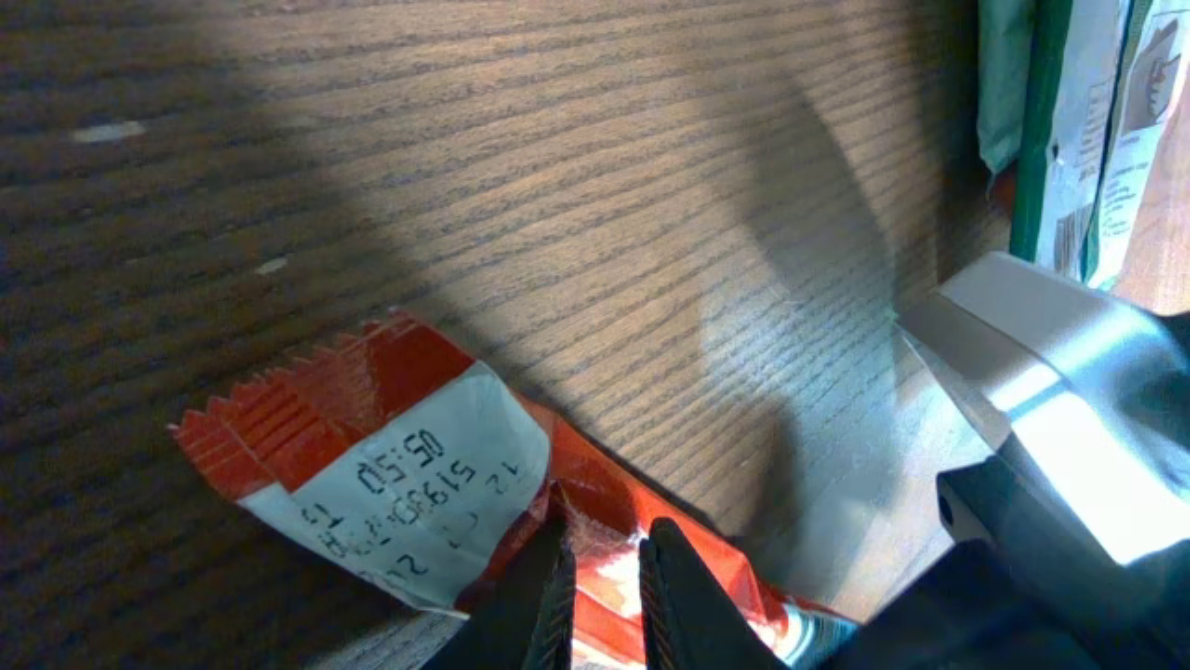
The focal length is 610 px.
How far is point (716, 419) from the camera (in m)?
0.13
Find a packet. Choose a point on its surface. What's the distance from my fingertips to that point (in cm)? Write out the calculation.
Where the fingertips would meet: pixel (593, 550), depth ≈ 9.5 cm
Packet: pixel (378, 447), depth ≈ 7.3 cm
Forward = object depth − fingertip depth = 7.3 − 9.5 = -2.2 cm
Right of the fingertips ≈ -2.6 cm
Down from the fingertips ≈ -2.0 cm
Total distance = √(forward² + right² + down²) = √((-2.2)² + (-2.6)² + (-2.0)²) = 3.9 cm
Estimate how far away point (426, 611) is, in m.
0.09
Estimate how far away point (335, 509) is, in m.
0.07
